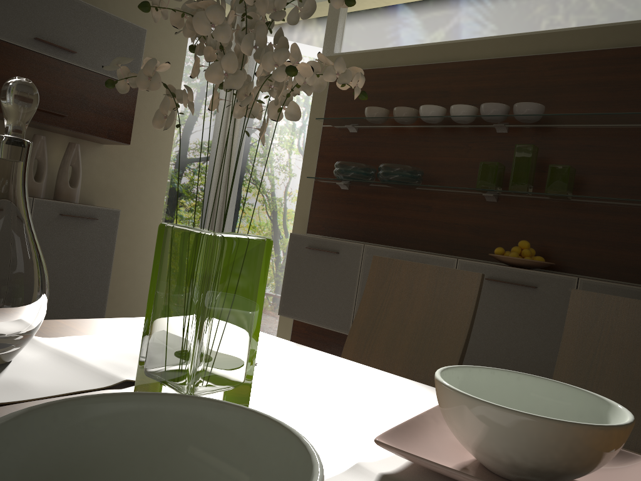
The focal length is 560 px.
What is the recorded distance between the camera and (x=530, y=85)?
3186mm

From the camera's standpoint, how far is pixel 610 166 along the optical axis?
289cm

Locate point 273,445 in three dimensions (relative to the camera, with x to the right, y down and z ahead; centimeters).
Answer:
(-4, 16, 44)

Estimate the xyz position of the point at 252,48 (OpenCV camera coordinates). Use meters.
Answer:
(-0.08, -0.23, 0.67)

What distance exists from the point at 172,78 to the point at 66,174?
1.23m

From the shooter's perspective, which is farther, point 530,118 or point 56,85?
point 56,85

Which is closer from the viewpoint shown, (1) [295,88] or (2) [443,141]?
(1) [295,88]

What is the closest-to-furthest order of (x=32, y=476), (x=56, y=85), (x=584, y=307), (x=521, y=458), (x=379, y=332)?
(x=32, y=476) < (x=521, y=458) < (x=584, y=307) < (x=379, y=332) < (x=56, y=85)

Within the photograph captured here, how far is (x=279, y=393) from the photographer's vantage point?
905 mm

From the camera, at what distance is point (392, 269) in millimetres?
1661

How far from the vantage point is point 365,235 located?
12.5 feet

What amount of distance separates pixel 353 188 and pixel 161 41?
1.87 meters

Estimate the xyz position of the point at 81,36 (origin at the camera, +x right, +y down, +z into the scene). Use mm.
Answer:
(-1461, -1250, 3395)

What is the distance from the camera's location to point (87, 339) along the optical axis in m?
1.05

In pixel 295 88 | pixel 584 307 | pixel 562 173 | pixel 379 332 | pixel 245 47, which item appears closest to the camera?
pixel 245 47

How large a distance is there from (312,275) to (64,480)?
10.5ft

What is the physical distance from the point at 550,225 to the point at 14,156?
9.24 ft

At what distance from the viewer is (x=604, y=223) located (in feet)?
9.46

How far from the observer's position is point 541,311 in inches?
107

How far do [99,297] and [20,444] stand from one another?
355 cm

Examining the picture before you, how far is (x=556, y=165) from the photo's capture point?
113 inches

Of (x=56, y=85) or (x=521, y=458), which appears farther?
(x=56, y=85)

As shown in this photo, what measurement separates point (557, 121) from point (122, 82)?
106 inches
